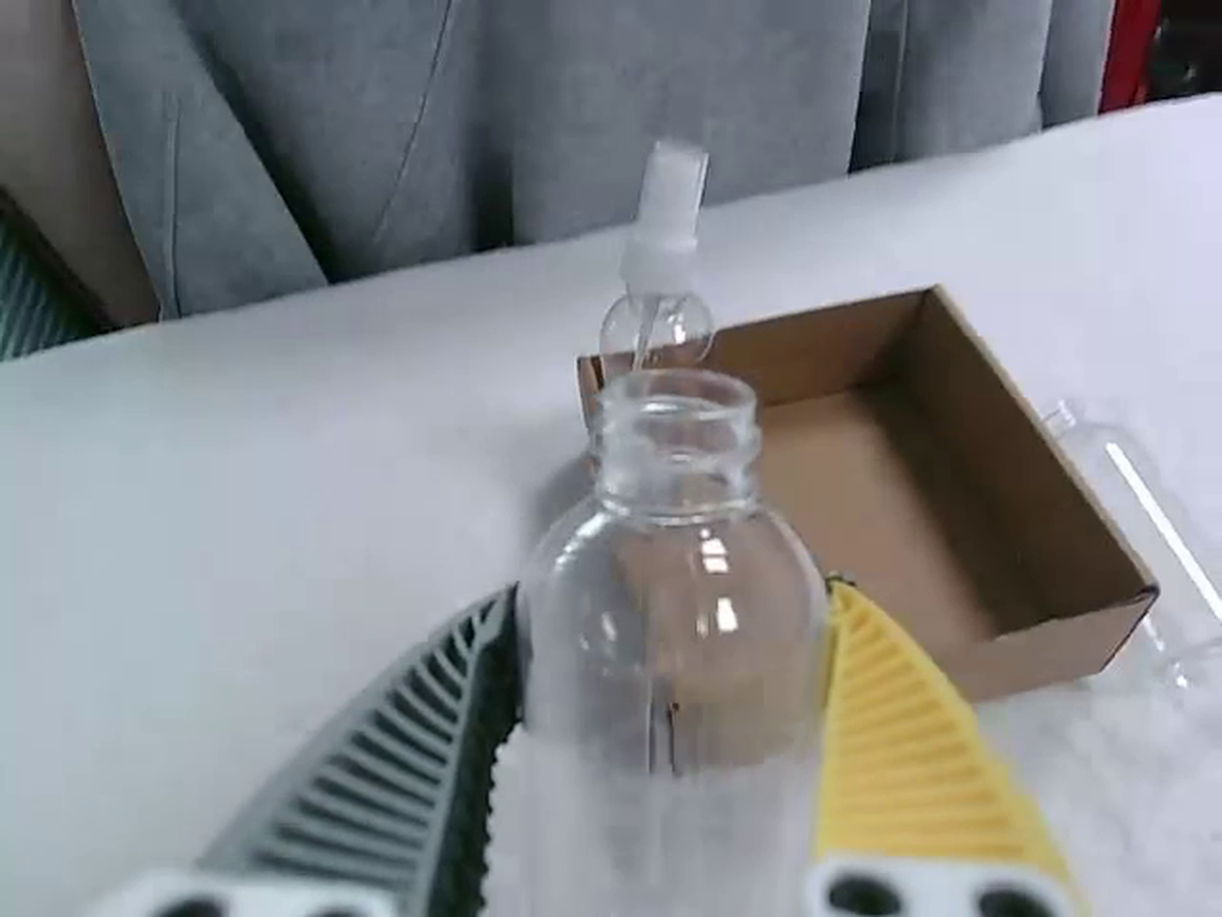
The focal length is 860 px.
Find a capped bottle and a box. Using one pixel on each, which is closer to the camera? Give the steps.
Capped bottle: at (659, 268), depth ≈ 27.8 cm
Box: at (917, 480), depth ≈ 36.1 cm
Comparison: 27.8 < 36.1
Closer: capped bottle
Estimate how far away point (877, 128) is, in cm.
53.1
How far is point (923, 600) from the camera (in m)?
0.32
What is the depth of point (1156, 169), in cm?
49.3
